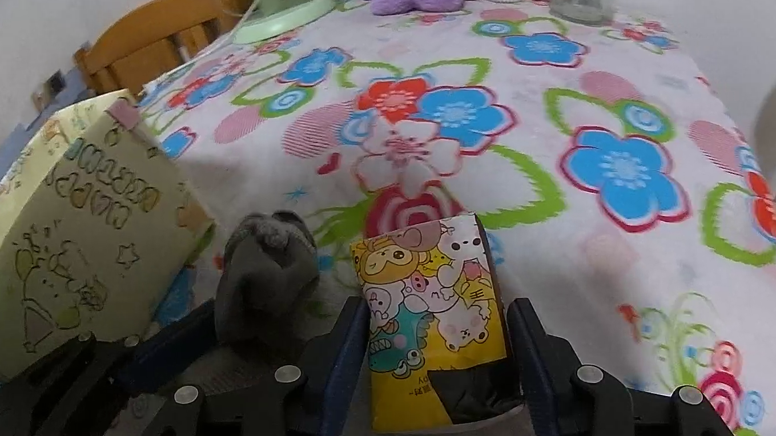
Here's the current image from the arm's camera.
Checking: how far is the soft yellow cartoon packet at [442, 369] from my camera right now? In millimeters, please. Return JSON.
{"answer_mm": 100}

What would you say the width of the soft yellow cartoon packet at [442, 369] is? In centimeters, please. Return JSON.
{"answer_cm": 4.4}

